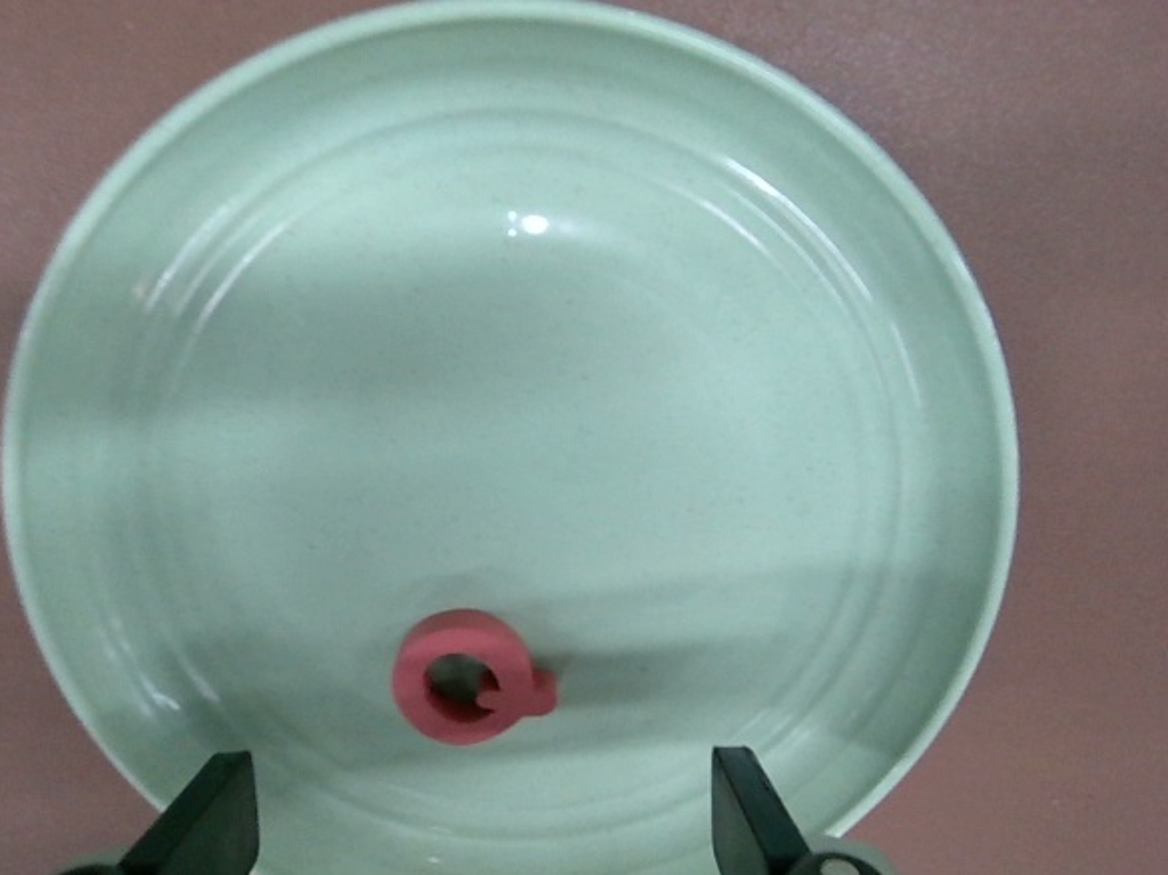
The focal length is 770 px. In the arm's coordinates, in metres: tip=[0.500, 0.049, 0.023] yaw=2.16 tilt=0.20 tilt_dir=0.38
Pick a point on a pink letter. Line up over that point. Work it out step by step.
Pink letter: pixel (471, 680)
Going straight down, the gripper lands at: (490, 717)
Gap right in the picture ~ -0.004 m
Gap up in the picture ~ 0.006 m
Picture right, in the arm's axes = (cos(yaw), sin(yaw)) = (cos(2.16), sin(2.16)) = (-0.556, 0.831)
Picture up, in the arm's axes = (-sin(yaw), cos(yaw)) = (-0.831, -0.556)
Move = gap right * picture right + gap up * picture up = -0.004 * (-0.556, 0.831) + 0.006 * (-0.831, -0.556) = (-0.003, -0.007) m
Goal = tip + move = (0.500, 0.049) + (-0.003, -0.007) = (0.497, 0.042) m
Distance to move = sqrt((-0.003)**2 + (-0.007)**2) = 0.008 m
Lined up to begin with (within 0.02 m)? 0.008 < 0.02, so yes
